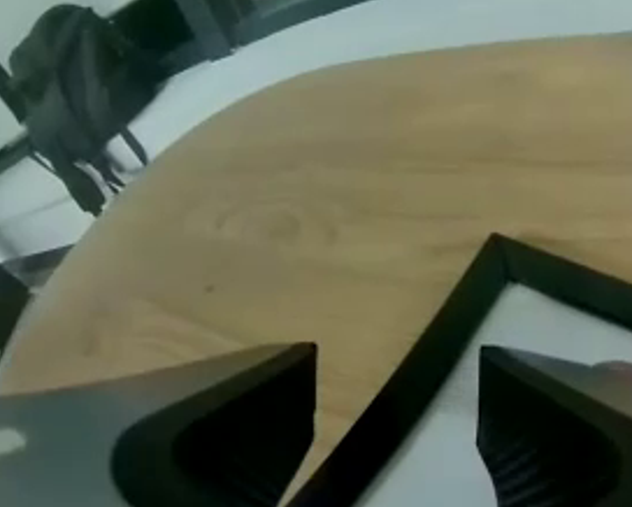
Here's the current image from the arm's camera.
Query: What distance is the spot at x=398, y=298 from the camera at? (in m) Use a full sentence.
Result: The spot at x=398, y=298 appears at a camera distance of 0.150 meters.
Query: what is the distance from camera to the spot at x=110, y=191 minus the distance to the spot at x=623, y=133
(in m) Use a full sentence.
Result: The front-to-back separation from the spot at x=623, y=133 back to the spot at x=110, y=191 is 0.768 meters.
Query: From where this photo was taken, how far away is the spot at x=621, y=40? (in m) Use a full sentence.
Result: The picture puts the spot at x=621, y=40 at a depth of 0.162 meters.
